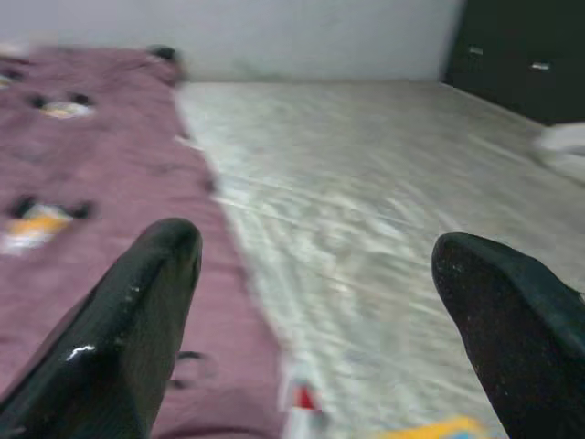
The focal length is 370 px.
The point at (568, 401) is less than 10 centimetres from camera, true?
Answer:
Yes
how far away is the point at (27, 371) from the camera in this shot
Tell me briefly.
Answer:
I'd say 5.5 centimetres.
Depth of the point at (288, 262) from the viewer? Tell me briefly.
Answer:
Its depth is about 51.1 centimetres.
